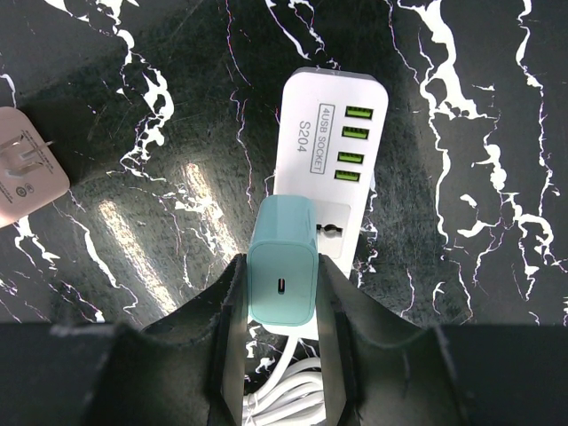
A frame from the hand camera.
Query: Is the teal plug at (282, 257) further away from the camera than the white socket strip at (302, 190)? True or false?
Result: false
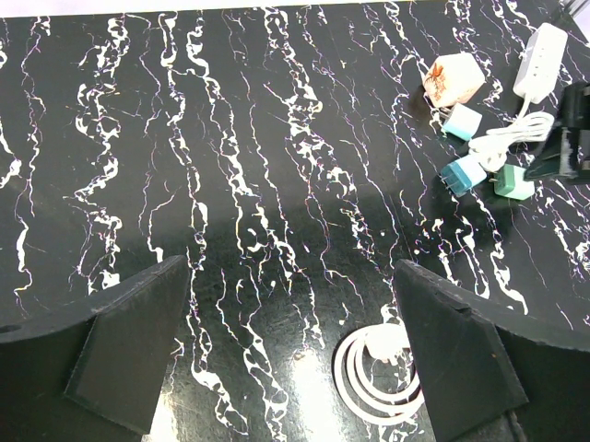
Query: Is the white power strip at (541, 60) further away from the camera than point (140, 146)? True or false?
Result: true
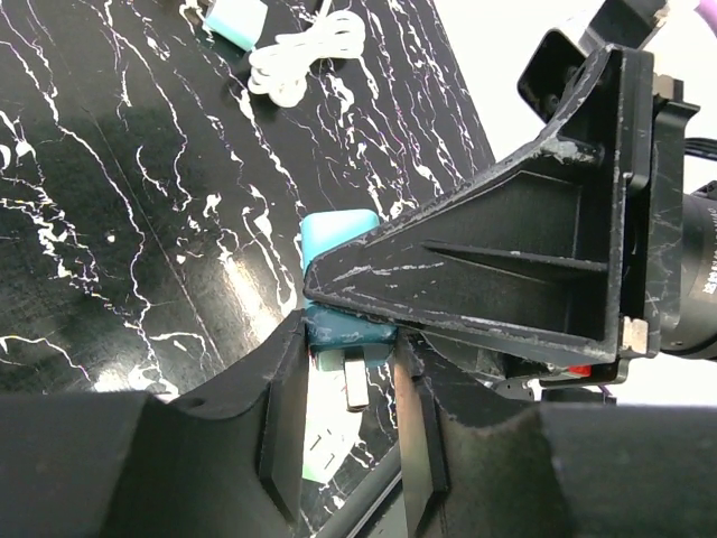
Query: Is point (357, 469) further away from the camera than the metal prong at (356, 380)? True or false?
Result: true
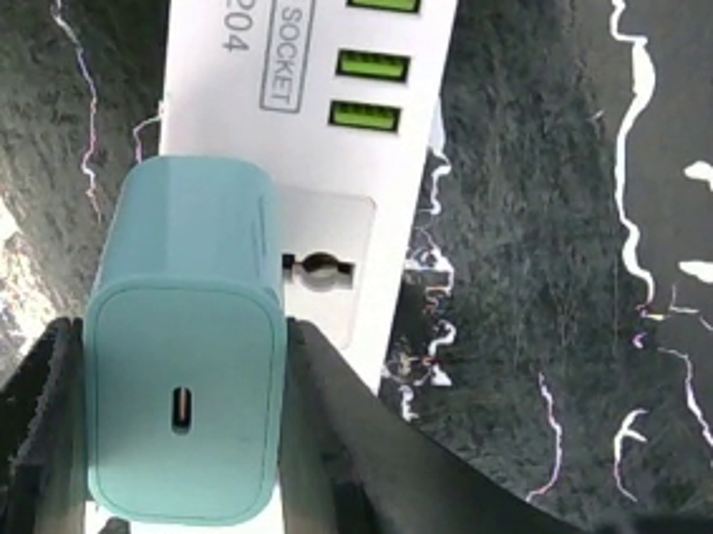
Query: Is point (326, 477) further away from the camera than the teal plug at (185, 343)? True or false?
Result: false
